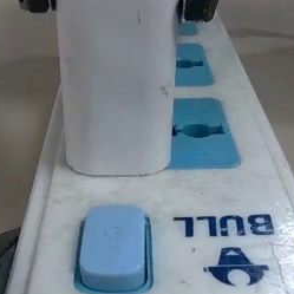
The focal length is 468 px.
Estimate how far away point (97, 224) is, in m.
0.082
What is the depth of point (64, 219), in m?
0.088
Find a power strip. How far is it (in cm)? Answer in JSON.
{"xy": [180, 279], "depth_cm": 7.7}
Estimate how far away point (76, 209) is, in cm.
9.0
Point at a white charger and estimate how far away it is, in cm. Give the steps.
Pixel: (116, 54)
Opposite edges: (58, 50), (176, 50)
Apparent size = 176 − 58 = 118 px
Physical size ≈ 2.2 cm
Depth = focal length × physical size ÷ apparent size = 468 × 2.2 ÷ 118 = 8.7 cm
